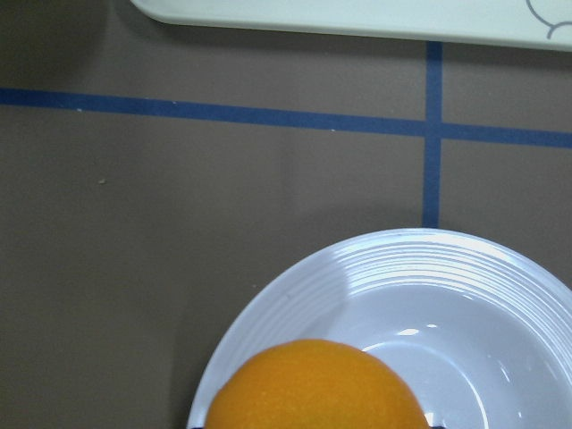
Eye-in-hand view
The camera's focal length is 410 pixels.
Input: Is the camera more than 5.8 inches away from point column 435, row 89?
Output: yes
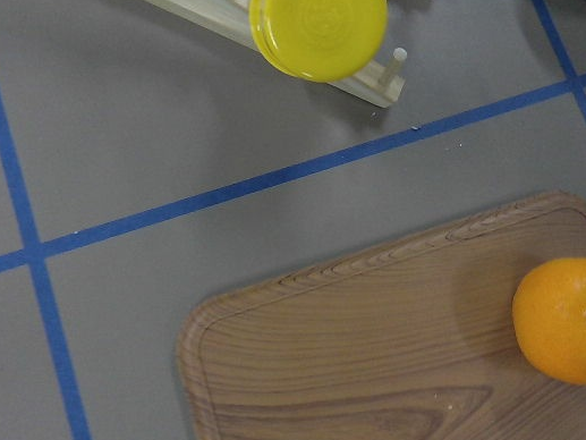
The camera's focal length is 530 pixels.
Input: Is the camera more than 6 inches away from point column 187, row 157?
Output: yes
